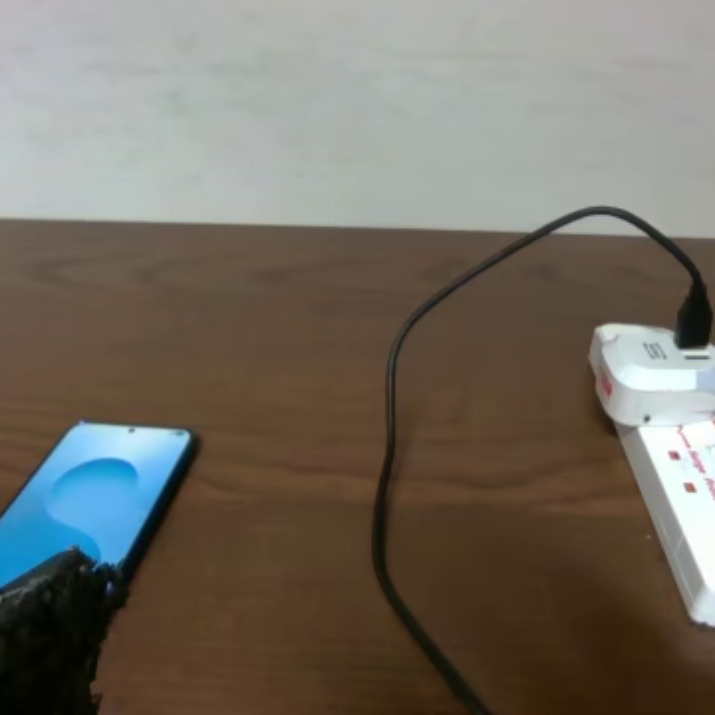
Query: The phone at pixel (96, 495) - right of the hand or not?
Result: No.
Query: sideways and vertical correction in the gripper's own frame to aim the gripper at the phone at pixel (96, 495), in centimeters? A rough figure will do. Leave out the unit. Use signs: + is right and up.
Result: [-15, -13]
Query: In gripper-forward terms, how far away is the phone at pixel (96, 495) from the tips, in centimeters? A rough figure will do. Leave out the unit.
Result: 19
